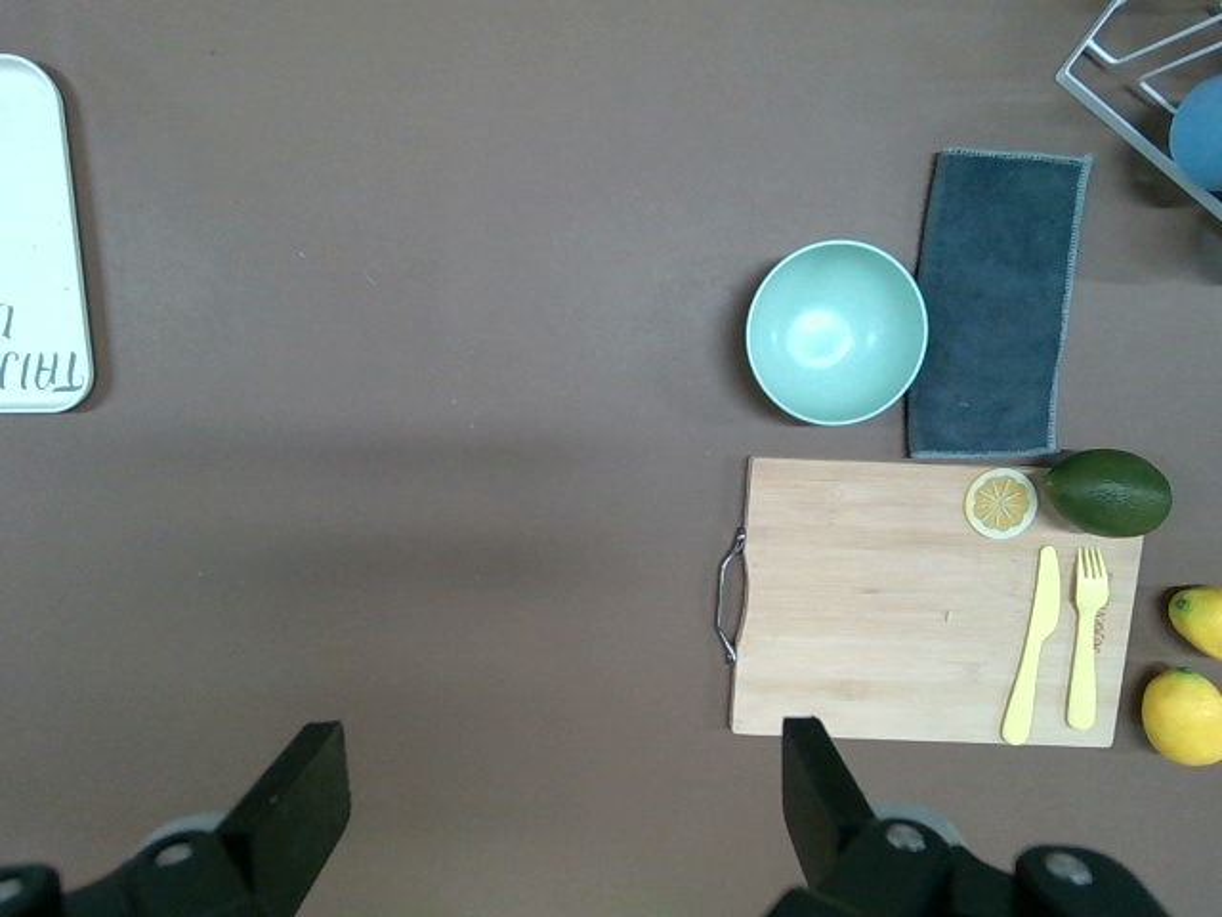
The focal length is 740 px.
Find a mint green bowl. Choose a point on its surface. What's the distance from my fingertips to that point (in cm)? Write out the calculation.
Where the fingertips would meet: at (566, 730), depth ~ 16.4 cm
Mint green bowl: at (837, 323), depth ~ 57.5 cm
Ahead = object depth - fingertip depth = 57.5 - 16.4 = 41.1 cm
Right of the fingertips ~ 18.4 cm
Down from the fingertips ~ -16.7 cm
Total distance = sqrt(ahead**2 + right**2 + down**2) = sqrt(41.1**2 + 18.4**2 + (-16.7)**2) = 48.0 cm
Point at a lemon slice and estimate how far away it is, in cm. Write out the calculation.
Location: (999, 505)
Edges: (975, 529), (1026, 477)
Apparent span = sqrt((1026 - 975)**2 + (529 - 477)**2) = 73 px
Actual span ~ 5.7 cm
Distance from the camera = focal length * actual span / apparent span = 740 * 5.7 / 73 = 57.8 cm
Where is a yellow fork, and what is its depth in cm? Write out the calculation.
Location: (1093, 572)
Edges: (1083, 729), (1093, 549)
Apparent span = sqrt((1093 - 1083)**2 + (729 - 549)**2) = 180 px
Actual span ~ 15.6 cm
Distance from the camera = focal length * actual span / apparent span = 740 * 15.6 / 180 = 64.1 cm
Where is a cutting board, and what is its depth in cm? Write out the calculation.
Location: (884, 612)
Edges: (745, 595), (1130, 609)
Apparent span = sqrt((1130 - 745)**2 + (609 - 595)**2) = 385 px
Actual span ~ 32.4 cm
Distance from the camera = focal length * actual span / apparent span = 740 * 32.4 / 385 = 62.3 cm
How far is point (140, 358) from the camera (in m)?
0.587
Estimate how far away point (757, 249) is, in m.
0.579
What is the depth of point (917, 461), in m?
0.602
